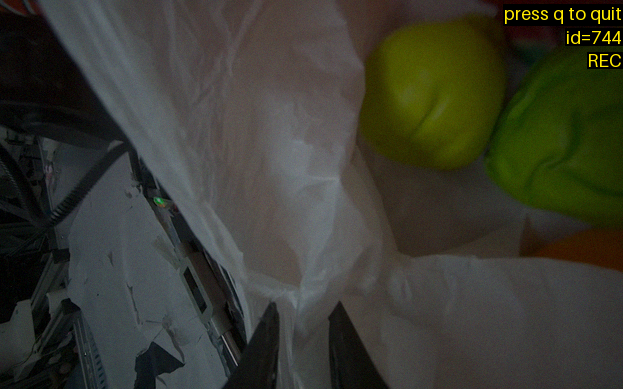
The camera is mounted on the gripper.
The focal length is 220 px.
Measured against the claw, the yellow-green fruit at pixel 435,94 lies right.
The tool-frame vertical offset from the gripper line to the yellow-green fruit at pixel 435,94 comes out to 79 millimeters up.
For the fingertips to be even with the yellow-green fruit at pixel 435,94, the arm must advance 38 millimeters.
